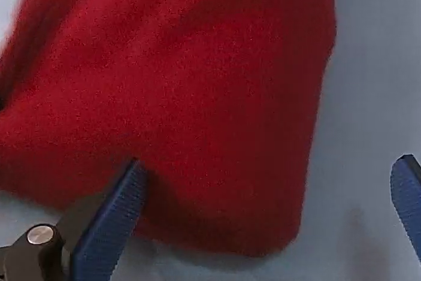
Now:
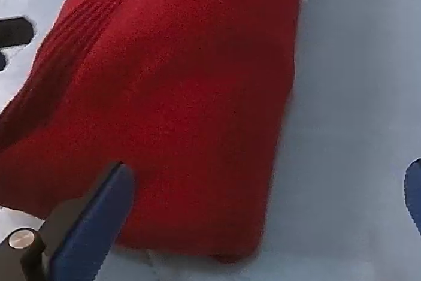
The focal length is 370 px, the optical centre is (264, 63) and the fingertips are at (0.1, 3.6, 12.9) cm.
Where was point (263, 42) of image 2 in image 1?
out of view
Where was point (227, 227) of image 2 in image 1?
[256, 218]
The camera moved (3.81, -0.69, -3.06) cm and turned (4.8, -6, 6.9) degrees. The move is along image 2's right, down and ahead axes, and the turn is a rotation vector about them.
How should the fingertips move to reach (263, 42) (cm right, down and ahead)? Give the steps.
Match in image 1: out of view, so can't triangulate
Depth ≈ 19.3 cm
Right of the camera = (x - centre x) * depth / focal length = (263 - 264) * 19.3 / 370 = -0.1 cm
Down from the camera = (y - centre y) * depth / focal length = (42 - 63) * 19.3 / 370 = -1.1 cm
From the fingertips = (right, down, depth) - fingertips = (-0.1, -1.1, 19.3) - (0.1, 3.6, 12.9) = (-0.2, -4.7, 6.4) cm
Would closing now pinch that exact spot? no
